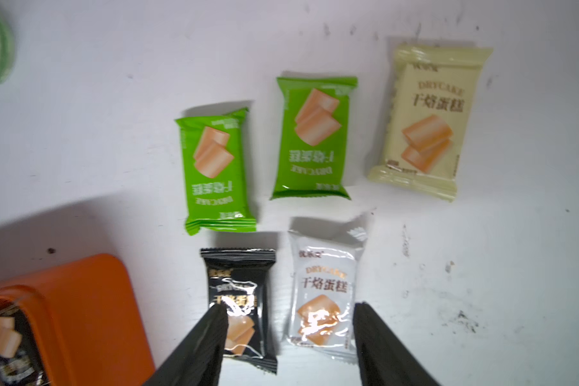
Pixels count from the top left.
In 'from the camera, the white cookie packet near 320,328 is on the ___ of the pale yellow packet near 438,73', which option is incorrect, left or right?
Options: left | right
right
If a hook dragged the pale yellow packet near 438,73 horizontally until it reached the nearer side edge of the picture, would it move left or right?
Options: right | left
right
